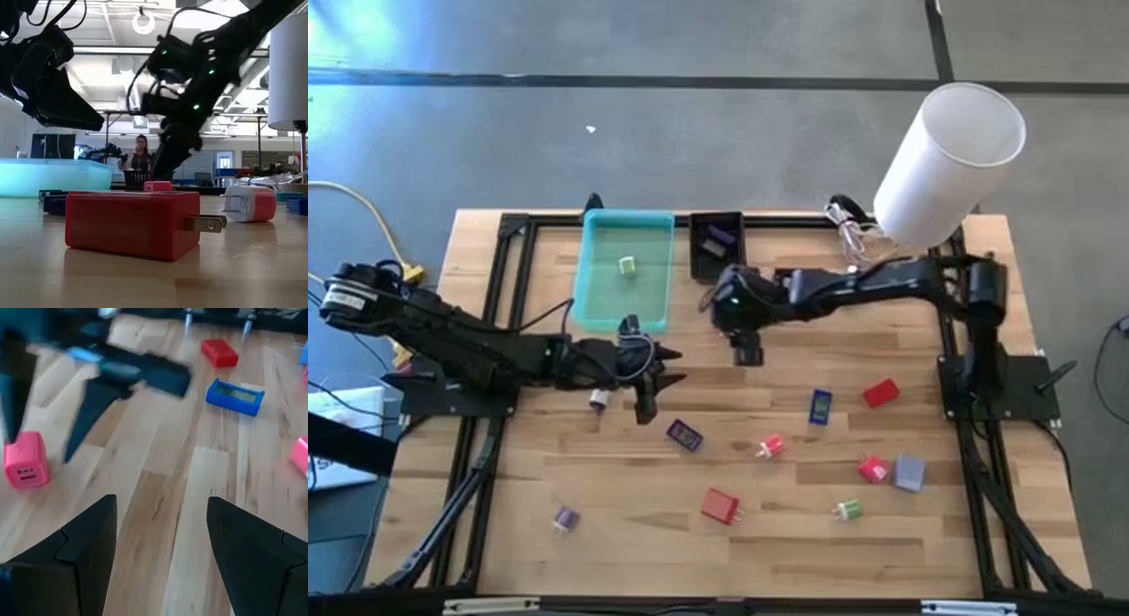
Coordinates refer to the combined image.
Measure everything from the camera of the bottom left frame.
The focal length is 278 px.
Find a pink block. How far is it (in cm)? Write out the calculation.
Location: (26, 461)
Opposite edges: (3, 464), (46, 457)
Apparent size = √((46 − 3)² + (464 − 457)²) = 44 px
Real size ≈ 3.4 cm
Distance = focal length × real size / apparent size = 278 × 3.4 / 44 = 21.5 cm
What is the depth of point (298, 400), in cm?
35.2
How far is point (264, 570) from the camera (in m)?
0.066
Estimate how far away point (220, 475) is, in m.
0.262
